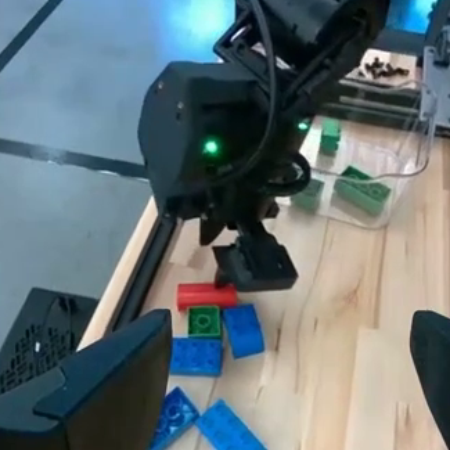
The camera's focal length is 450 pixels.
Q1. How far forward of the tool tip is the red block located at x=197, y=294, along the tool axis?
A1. 32.0 cm

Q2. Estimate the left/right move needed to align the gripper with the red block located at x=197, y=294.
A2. left by 6.7 cm

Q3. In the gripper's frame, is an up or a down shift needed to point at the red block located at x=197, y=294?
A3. down

